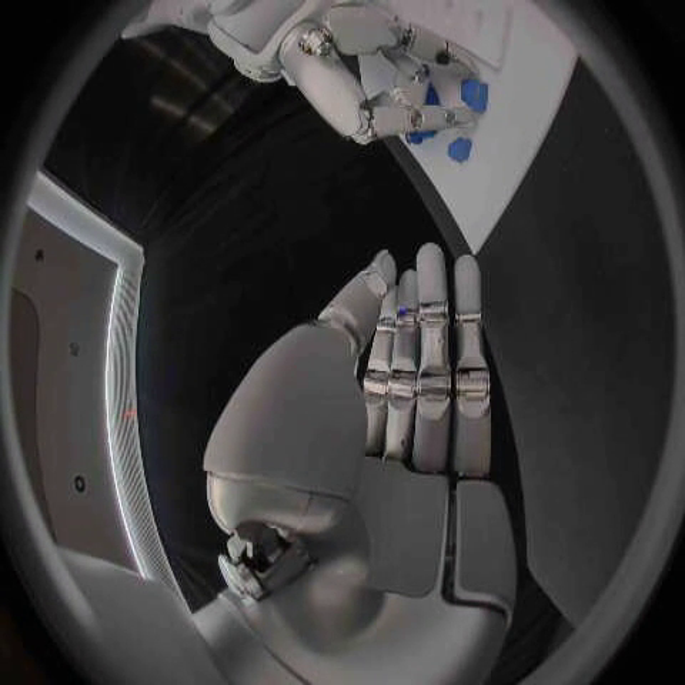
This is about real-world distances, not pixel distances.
The point at [221, 207] from the point at [219, 174], distance? A rough figure will do. 345 millimetres.
What's the z-distance of the point at [514, 260] from the camera? A rough figure will do. 142 millimetres.
Measure the straight-line distance from the point at [514, 260] to the point at [220, 328]. A rough figure will do. 960 millimetres.
Is the point at [220, 328] or the point at [435, 154] the nearer one? The point at [435, 154].
How far off is the point at [221, 207] from whoever took this picture? A rough figure will do. 912 millimetres.
Given 600 millimetres, is the point at [316, 157] nearer the camera than that? No.
